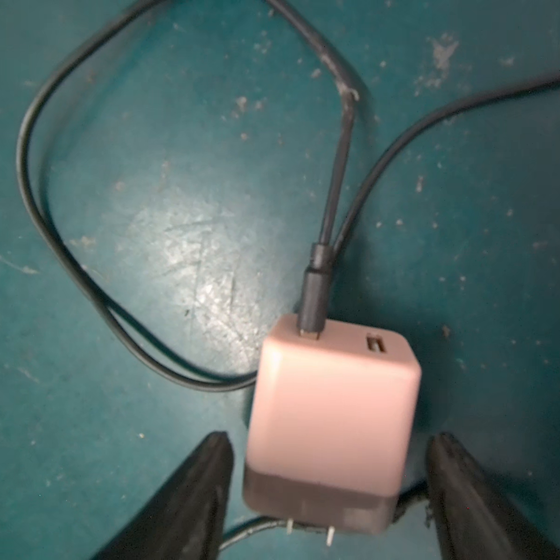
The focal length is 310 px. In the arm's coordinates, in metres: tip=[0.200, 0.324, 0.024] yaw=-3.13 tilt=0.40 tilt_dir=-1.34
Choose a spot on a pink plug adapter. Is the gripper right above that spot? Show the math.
Pink plug adapter: at (335, 395)
Spot straight below the gripper: (323, 452)
Error right in the picture ≈ 0.004 m
Error up in the picture ≈ 0.024 m
Picture right, in the arm's axes = (cos(yaw), sin(yaw)) = (cos(-3.13), sin(-3.13)) = (-1.000, -0.012)
Picture up, in the arm's axes = (-sin(yaw), cos(yaw)) = (0.012, -1.000)
Move = error right * picture right + error up * picture up = 0.004 * (-1.000, -0.012) + 0.024 * (0.012, -1.000) = (-0.004, -0.024) m
New position = tip + move = (0.200, 0.324) + (-0.004, -0.024) = (0.196, 0.300) m
Length of the move = sqrt((-0.004)^2 + (-0.024)^2) = 0.024 m
Lined up (within 0.02 m)? 0.024 >= 0.02, so no
